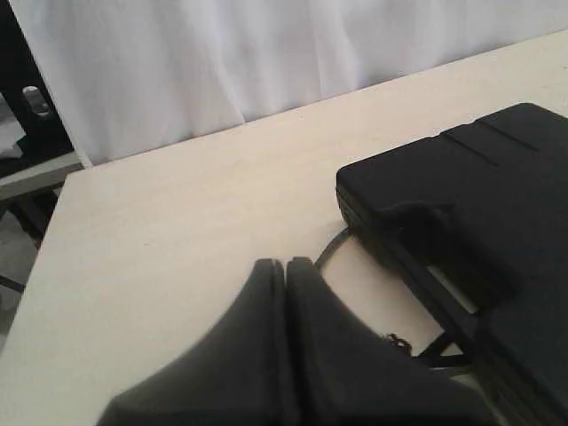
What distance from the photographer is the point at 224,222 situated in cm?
47.9

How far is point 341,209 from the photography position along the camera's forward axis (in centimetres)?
41.7

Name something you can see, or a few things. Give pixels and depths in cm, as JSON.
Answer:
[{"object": "case", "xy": [497, 204], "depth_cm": 31.9}]

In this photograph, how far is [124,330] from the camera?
379 millimetres

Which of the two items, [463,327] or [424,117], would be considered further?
[424,117]

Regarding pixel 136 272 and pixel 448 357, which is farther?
pixel 136 272

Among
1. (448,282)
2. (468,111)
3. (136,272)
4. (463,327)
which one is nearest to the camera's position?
(463,327)

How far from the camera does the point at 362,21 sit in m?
0.65

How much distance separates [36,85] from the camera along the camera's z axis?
75.5cm

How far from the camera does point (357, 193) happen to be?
0.36m

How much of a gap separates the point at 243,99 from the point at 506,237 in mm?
455

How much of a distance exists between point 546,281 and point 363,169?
0.17 m

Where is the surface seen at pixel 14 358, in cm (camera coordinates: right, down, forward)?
(-23.1, 14.2, 38.1)

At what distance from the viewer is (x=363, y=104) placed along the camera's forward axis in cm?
64.5

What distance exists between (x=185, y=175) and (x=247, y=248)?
7.66 inches

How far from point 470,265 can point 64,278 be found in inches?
15.40

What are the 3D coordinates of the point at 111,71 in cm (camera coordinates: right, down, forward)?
(-23.2, -16.6, 59.9)

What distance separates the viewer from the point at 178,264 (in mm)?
437
